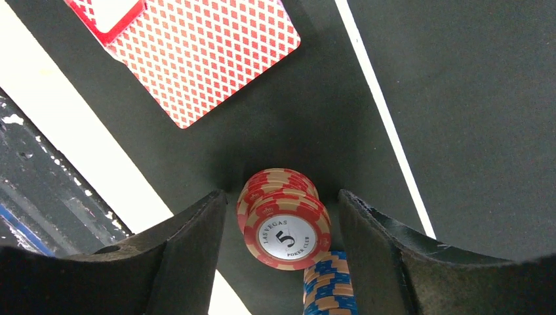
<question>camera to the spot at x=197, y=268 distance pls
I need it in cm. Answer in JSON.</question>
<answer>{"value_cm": 10.1}</answer>
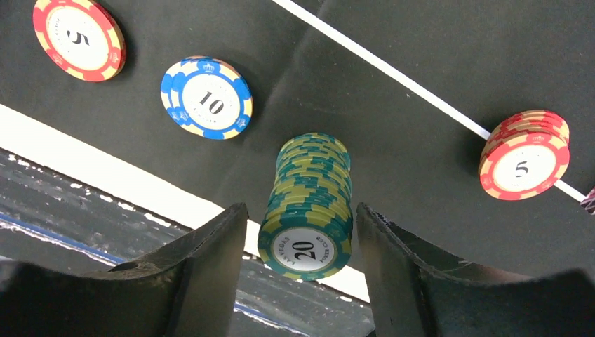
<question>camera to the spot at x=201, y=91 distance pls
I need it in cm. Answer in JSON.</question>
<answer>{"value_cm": 14.5}</answer>
